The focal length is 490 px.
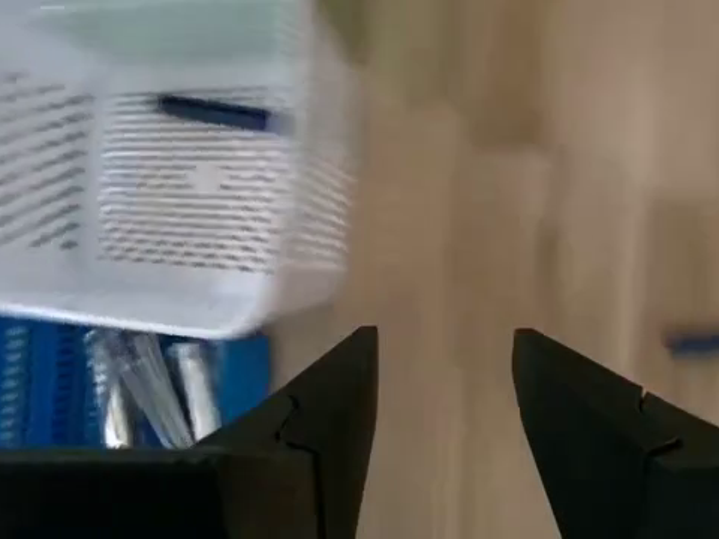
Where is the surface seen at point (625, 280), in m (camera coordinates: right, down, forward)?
(0.119, 0.005, 0.207)

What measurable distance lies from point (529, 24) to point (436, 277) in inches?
5.14

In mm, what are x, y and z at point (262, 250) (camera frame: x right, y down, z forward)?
(-52, -10, 269)

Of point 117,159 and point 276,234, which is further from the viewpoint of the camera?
point 117,159

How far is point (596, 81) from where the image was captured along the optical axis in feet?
0.707

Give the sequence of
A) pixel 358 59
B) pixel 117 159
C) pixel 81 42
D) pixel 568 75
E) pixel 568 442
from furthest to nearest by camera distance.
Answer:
pixel 117 159, pixel 81 42, pixel 358 59, pixel 568 75, pixel 568 442

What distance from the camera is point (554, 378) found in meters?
0.079

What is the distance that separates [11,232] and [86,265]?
3.9 centimetres

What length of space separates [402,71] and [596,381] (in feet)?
0.699

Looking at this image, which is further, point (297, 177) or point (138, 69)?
point (138, 69)

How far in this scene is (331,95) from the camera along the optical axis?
0.262 metres

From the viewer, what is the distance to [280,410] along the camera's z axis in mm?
69

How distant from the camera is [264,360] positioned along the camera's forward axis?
249 millimetres

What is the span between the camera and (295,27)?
23.7 centimetres

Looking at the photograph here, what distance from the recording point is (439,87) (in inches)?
9.53

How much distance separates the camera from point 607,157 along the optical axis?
212mm

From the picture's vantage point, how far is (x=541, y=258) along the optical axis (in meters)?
0.220

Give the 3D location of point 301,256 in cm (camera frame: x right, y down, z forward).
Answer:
(-3.0, -0.7, 26.0)

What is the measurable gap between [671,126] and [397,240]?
0.445 feet

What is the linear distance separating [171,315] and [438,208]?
130 millimetres

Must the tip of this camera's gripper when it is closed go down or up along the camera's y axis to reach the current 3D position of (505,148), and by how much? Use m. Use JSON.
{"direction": "up", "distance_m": 0.078}

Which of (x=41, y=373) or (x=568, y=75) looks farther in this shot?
(x=41, y=373)

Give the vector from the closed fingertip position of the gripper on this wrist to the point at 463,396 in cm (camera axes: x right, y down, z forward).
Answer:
(3.0, 4.1, 12.2)

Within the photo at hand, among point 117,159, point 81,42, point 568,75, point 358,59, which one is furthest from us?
point 117,159

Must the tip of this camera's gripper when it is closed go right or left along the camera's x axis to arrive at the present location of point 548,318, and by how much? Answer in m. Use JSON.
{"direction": "right", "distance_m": 0.068}

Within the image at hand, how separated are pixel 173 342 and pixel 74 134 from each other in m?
0.134

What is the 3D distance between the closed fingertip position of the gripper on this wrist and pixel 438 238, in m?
0.136
